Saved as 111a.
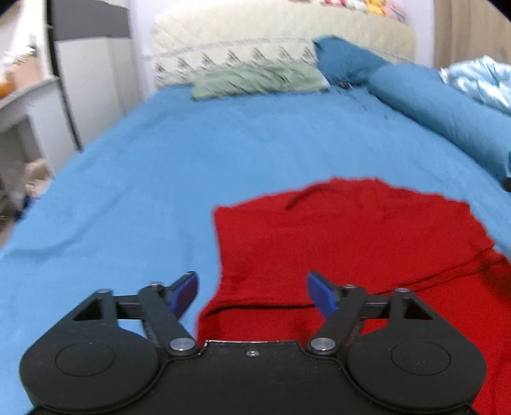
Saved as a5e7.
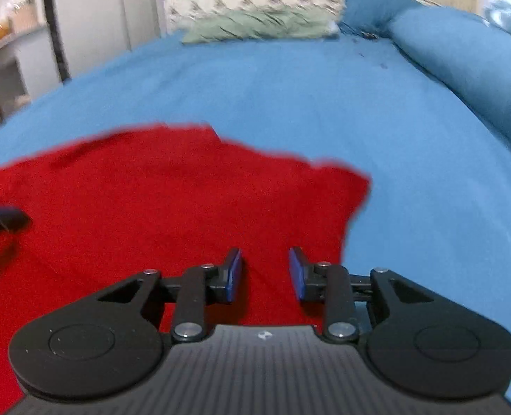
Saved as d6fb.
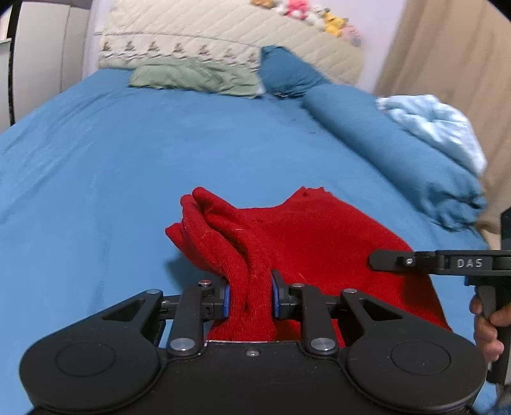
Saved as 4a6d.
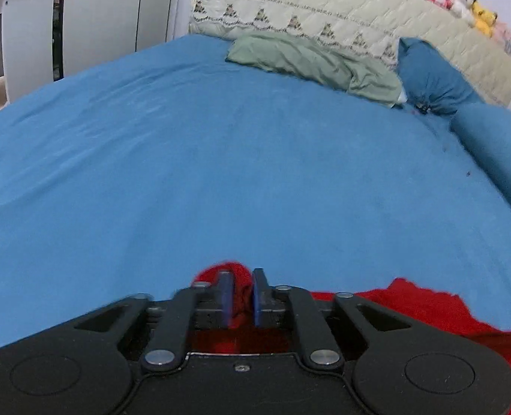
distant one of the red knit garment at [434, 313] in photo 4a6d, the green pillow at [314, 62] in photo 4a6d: green pillow
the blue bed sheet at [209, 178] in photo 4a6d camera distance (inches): 12.1
